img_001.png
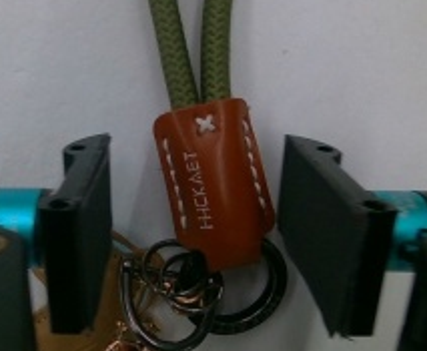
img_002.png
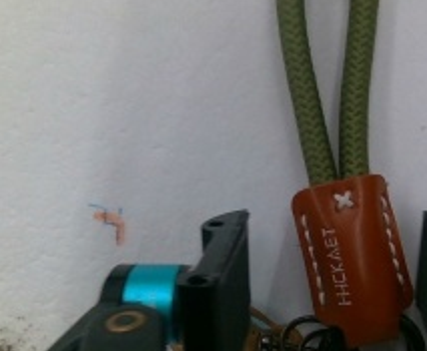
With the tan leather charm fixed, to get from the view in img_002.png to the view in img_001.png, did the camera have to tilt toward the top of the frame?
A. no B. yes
A
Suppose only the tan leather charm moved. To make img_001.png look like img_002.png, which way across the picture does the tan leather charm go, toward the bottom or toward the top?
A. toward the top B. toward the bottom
B
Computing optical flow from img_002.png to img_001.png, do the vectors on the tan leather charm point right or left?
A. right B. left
B
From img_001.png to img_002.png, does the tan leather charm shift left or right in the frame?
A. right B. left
A
